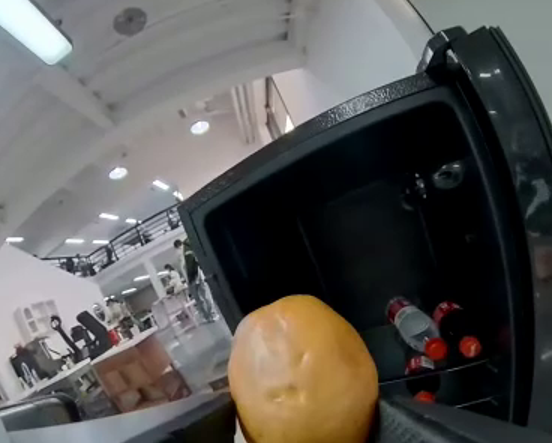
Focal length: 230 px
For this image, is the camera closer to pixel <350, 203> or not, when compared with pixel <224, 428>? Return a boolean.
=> false
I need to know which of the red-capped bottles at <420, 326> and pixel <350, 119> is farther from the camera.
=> the red-capped bottles at <420, 326>
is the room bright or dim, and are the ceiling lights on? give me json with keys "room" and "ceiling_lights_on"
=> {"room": "bright", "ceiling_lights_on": true}
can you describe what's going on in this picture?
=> a gripper is holding a rounded yellow-orange object in front of an open black compartment that looks like a small fridge, with some red-capped bottles inside. behind it is a big white indoor space with ceiling lights, an upper level with a railing, and a cluttered counter off to the left. the view is tilted and looks wide-angle.
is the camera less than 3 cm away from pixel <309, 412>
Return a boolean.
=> false
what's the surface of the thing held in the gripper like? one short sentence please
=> it's mostly smooth and a bit shiny, with a few small dents or marks.
